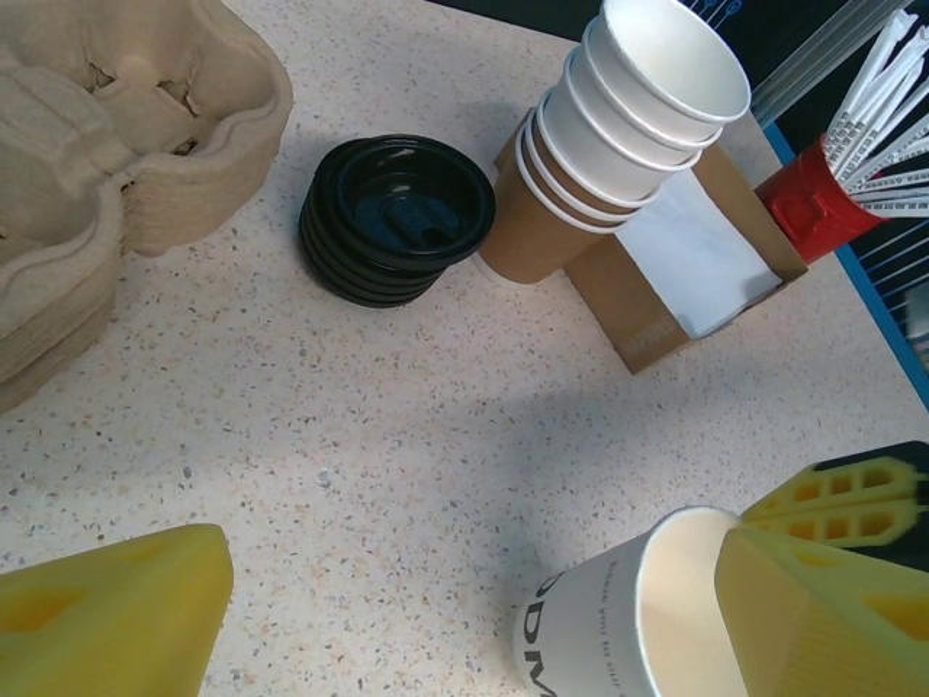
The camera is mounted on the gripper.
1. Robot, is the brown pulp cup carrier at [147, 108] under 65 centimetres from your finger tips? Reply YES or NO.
YES.
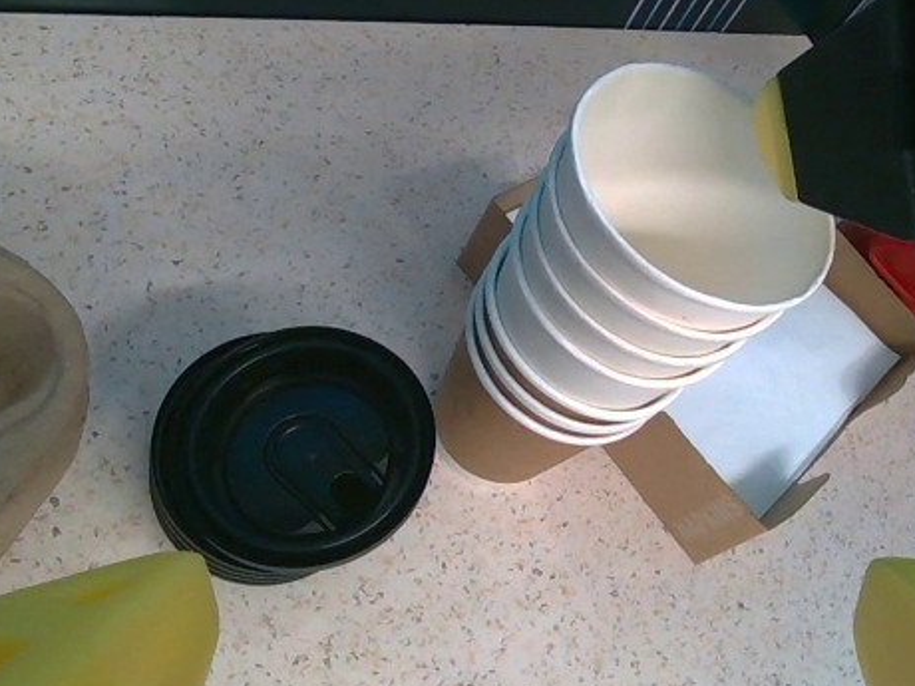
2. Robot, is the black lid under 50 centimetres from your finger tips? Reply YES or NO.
YES.
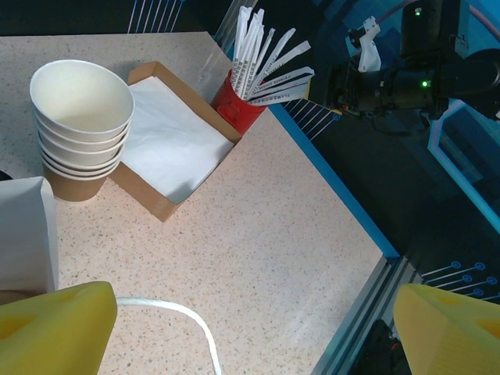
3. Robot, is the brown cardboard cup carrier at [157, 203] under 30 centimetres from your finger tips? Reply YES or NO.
NO.
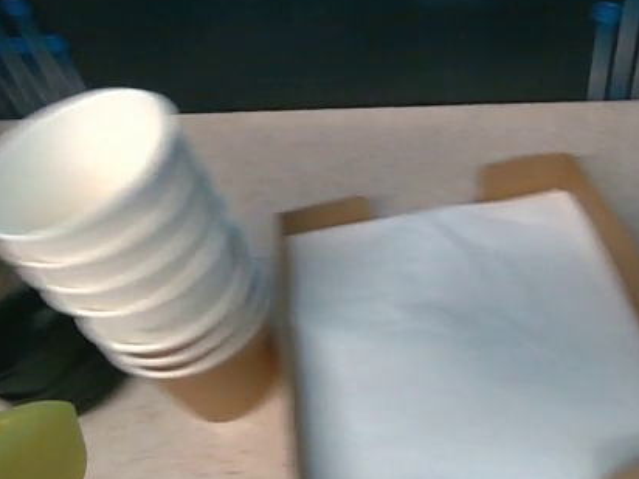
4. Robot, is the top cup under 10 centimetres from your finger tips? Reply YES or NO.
NO.
